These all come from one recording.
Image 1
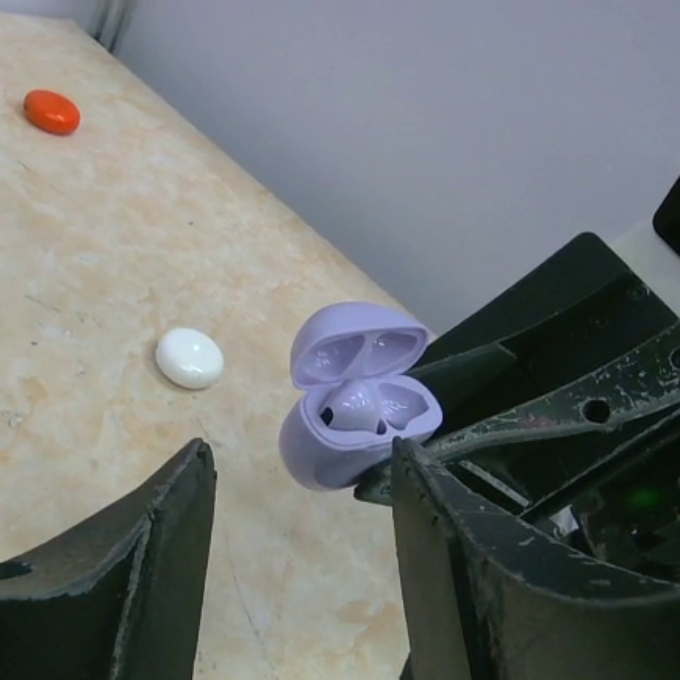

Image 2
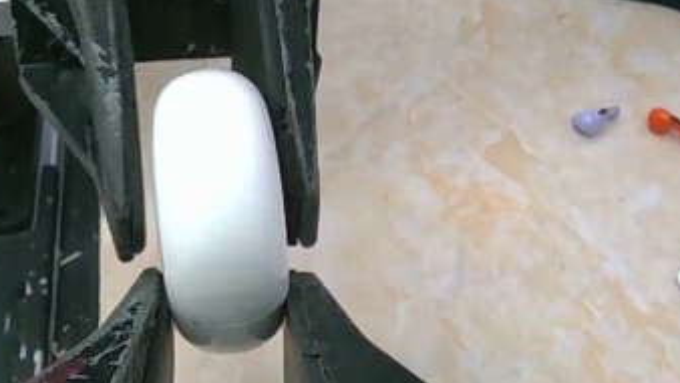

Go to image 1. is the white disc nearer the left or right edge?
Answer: Left
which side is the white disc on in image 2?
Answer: Left
